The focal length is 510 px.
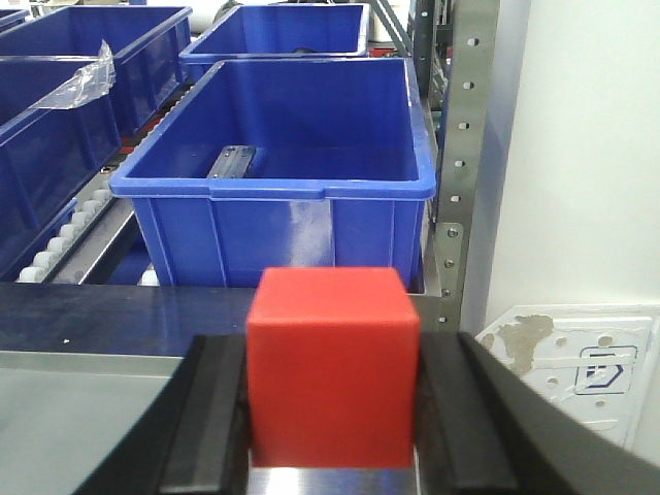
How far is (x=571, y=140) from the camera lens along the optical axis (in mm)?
697

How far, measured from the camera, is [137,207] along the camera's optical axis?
55.4 cm

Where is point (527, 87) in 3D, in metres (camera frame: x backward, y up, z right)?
(-0.677, 0.188, 0.260)

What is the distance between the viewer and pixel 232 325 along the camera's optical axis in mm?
532

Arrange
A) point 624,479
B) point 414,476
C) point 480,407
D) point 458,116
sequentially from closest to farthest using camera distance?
point 624,479, point 480,407, point 414,476, point 458,116

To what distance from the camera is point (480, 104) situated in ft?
2.02

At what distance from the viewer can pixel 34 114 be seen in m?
0.72

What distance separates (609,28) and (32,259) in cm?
82.0

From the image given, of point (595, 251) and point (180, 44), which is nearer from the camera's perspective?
point (595, 251)

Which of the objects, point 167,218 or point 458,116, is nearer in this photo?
point 167,218

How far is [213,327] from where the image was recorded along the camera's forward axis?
530mm

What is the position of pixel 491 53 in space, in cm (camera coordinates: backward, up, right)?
(-58.9, 20.3, 18.5)

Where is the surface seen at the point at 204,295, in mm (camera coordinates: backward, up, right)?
(-582, -74, -140)

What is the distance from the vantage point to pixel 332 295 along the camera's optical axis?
101 millimetres

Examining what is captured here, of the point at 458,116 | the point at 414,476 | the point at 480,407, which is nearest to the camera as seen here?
the point at 480,407

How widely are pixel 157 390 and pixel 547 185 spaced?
0.57 metres

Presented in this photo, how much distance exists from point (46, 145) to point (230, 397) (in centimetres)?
80.0

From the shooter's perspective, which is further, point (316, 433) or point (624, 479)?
point (316, 433)

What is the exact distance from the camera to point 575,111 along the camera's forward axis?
26.77 inches

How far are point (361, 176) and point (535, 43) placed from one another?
322 mm

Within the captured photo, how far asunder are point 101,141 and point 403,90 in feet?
1.76

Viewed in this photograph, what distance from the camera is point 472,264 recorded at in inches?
34.51
